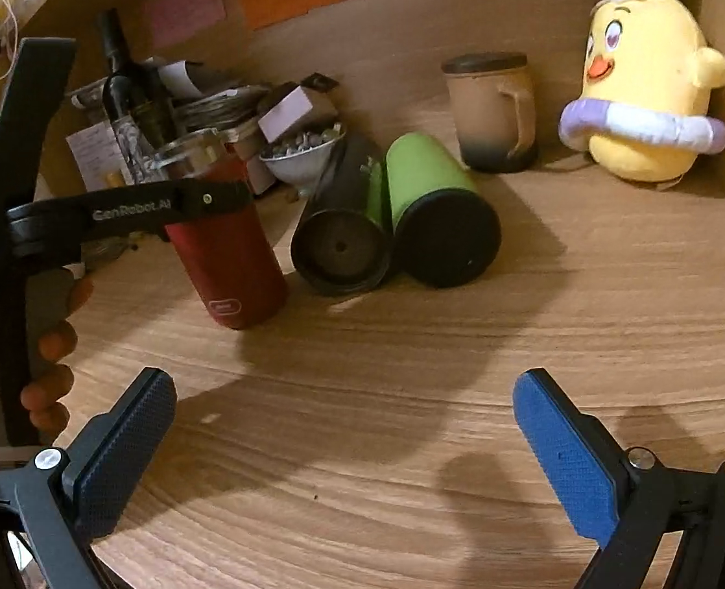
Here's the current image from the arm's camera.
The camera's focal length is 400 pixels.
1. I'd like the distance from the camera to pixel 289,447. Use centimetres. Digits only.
17.8
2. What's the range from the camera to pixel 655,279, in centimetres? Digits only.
20.3
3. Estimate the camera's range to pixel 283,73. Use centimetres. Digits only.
46.7
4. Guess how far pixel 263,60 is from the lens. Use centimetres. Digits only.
46.2
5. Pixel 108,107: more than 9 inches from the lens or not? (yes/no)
Yes.
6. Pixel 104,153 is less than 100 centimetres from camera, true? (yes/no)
Yes.
